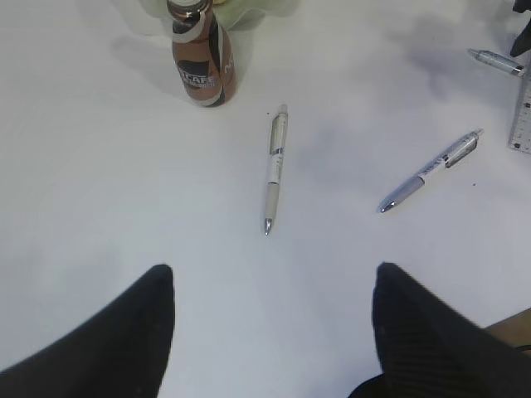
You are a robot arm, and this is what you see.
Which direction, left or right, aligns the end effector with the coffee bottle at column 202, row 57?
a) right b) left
b
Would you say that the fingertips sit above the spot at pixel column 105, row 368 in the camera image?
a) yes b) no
a
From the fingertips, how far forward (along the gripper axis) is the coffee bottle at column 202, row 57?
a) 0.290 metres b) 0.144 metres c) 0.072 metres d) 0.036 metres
a
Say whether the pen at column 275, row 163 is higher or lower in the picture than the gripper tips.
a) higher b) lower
a
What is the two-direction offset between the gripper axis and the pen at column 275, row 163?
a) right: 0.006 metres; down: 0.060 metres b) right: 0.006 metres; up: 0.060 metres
a
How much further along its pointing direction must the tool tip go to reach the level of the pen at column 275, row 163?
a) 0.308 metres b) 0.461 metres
a
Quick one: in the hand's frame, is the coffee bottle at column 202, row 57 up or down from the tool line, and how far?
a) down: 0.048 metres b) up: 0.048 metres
b
